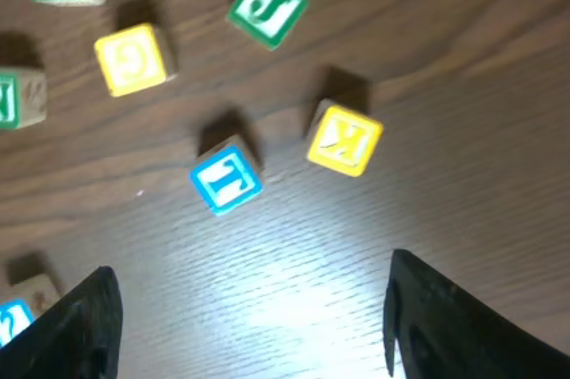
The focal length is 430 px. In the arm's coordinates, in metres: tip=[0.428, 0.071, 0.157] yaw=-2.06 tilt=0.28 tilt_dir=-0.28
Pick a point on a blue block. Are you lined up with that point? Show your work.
Blue block: pixel (226, 181)
Where the gripper would land: (259, 158)
Offset right in the image ≈ -0.017 m
Offset up in the image ≈ -0.009 m
Image right, in the arm's axes = (cos(yaw), sin(yaw)) = (cos(-2.06), sin(-2.06)) = (-0.470, -0.883)
Image up, in the arm's axes = (-sin(yaw), cos(yaw)) = (0.883, -0.470)
Move = offset right * image right + offset up * image up = -0.017 * (-0.470, -0.883) + (-0.009) * (0.883, -0.470) = (0.000, 0.019) m
New position = tip + move = (0.428, 0.071) + (0.000, 0.019) = (0.428, 0.090) m
Length of the move = sqrt(0.000^2 + 0.019^2) = 0.019 m
Lined up (within 0.02 m)? 0.019 < 0.02, so yes
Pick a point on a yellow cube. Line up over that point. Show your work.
Yellow cube: pixel (344, 130)
Where the gripper would land: (259, 158)
Offset right in the image ≈ 0.044 m
Offset up in the image ≈ 0.020 m
Image right, in the arm's axes = (cos(yaw), sin(yaw)) = (cos(-2.06), sin(-2.06)) = (-0.470, -0.883)
Image up, in the arm's axes = (-sin(yaw), cos(yaw)) = (0.883, -0.470)
Move = offset right * image right + offset up * image up = 0.044 * (-0.470, -0.883) + 0.020 * (0.883, -0.470) = (-0.003, -0.048) m
New position = tip + move = (0.428, 0.071) + (-0.003, -0.048) = (0.425, 0.023) m
Length of the move = sqrt((-0.003)^2 + (-0.048)^2) = 0.048 m
Lined up before the move (within 0.02 m)? 0.048 >= 0.02, so no
